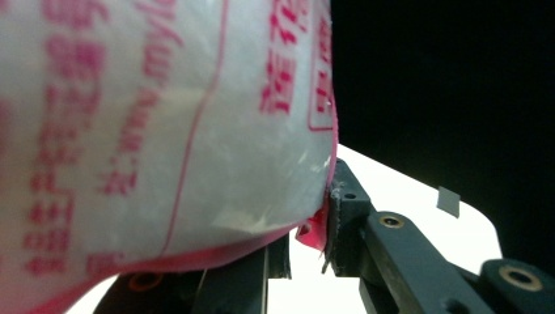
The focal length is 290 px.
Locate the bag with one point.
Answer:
(162, 131)

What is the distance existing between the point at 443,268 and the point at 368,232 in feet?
0.063

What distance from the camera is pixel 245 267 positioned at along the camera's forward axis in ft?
0.193

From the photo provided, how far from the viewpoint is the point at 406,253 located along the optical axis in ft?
0.202

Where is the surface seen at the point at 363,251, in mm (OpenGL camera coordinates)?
(24, -26, -78)

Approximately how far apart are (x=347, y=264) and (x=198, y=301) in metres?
0.047

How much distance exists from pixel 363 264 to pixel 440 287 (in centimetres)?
2.8

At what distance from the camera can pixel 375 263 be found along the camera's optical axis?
7.2 centimetres

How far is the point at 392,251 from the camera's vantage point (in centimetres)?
6.2

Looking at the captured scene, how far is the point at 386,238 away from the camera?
66 mm

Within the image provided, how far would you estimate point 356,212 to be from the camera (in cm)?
7.8

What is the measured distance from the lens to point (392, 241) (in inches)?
2.58

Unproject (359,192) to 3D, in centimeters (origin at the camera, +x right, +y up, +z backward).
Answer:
(2.3, -1.0, -8.1)

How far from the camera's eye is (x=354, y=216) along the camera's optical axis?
0.255 feet
